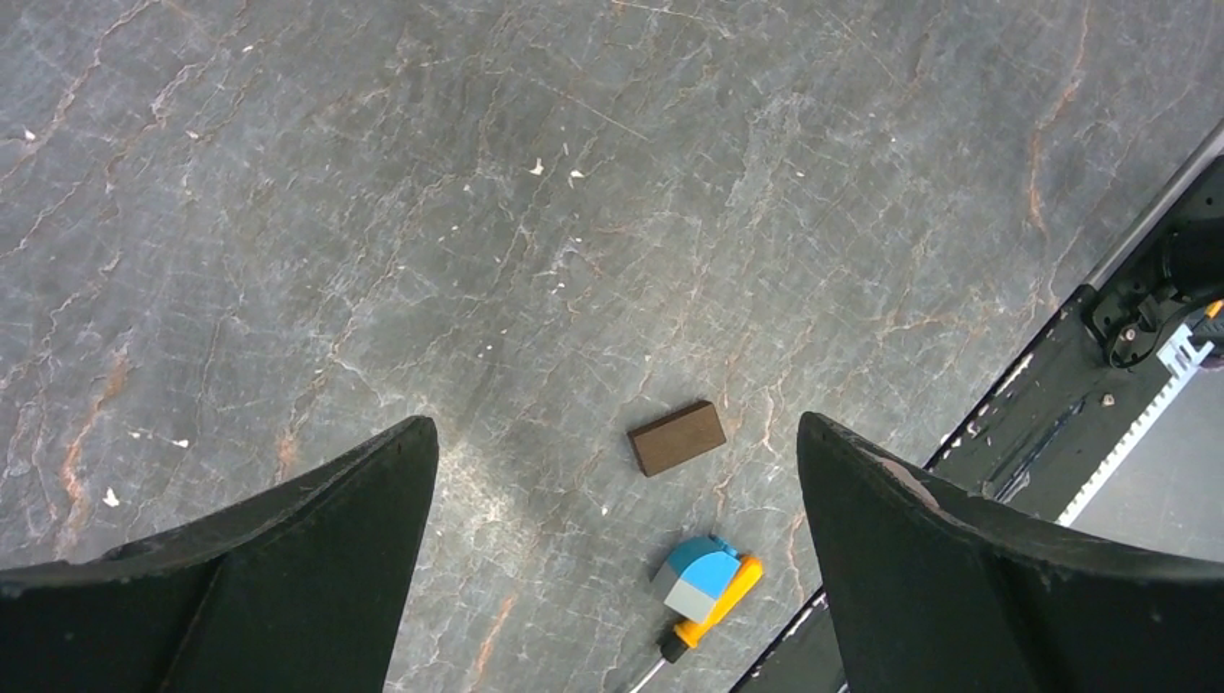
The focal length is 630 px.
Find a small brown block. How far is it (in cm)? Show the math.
Pixel: (669, 441)
Edge pixels: (637, 455), (717, 420)
Apparent size = √((717 − 637)² + (455 − 420)²) = 87 px
Actual size ≈ 5.9 cm
Distance from the camera = focal length × actual size ÷ apparent size = 630 × 5.9 ÷ 87 = 42.7 cm
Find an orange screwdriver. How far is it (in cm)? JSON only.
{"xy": [682, 638], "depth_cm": 41.6}
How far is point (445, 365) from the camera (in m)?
0.392
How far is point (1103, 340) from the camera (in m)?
0.494
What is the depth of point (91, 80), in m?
0.345
